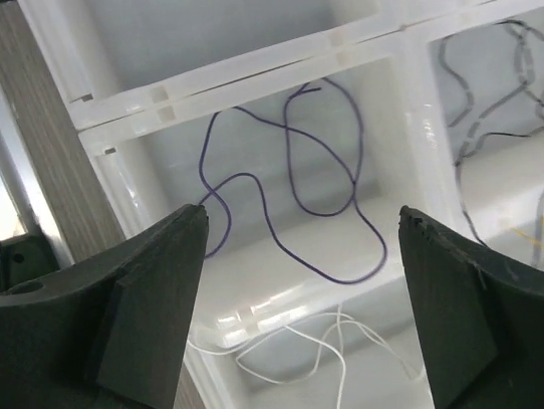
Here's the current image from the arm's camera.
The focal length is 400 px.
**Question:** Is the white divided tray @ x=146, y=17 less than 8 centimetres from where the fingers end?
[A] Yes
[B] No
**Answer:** [B]

